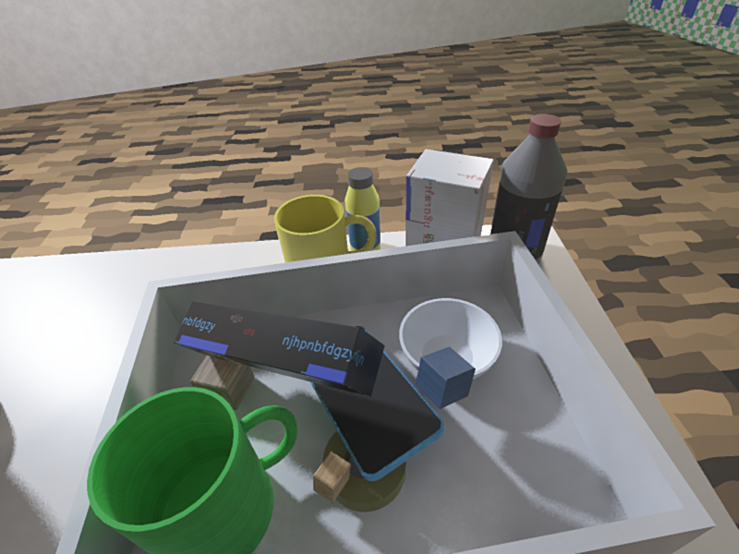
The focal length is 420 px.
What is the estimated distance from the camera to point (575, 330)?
14.39 inches

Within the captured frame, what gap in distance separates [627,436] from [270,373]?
31.8cm

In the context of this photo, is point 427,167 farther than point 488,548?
Yes

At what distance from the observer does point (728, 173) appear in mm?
1837

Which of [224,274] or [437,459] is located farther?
[224,274]

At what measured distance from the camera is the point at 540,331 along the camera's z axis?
419 millimetres

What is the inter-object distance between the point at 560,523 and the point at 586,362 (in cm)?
12.5

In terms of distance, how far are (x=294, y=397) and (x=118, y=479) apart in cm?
16.2

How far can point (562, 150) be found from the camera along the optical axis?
2058mm

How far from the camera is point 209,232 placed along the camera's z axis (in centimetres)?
171.4

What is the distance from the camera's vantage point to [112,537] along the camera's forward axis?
29.9 cm

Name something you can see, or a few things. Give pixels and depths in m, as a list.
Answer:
- box (284,345): 0.317 m
- cube (444,377): 0.330 m
- phone (382,420): 0.352 m

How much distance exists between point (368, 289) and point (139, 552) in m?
0.308

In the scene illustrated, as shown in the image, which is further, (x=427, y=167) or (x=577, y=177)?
(x=577, y=177)

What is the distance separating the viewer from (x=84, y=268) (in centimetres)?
58.1

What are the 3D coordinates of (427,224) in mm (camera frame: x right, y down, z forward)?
(67, -61, 488)

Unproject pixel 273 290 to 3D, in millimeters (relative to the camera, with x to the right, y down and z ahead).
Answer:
(-105, 15, 460)

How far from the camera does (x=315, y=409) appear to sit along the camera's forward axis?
15.84 inches
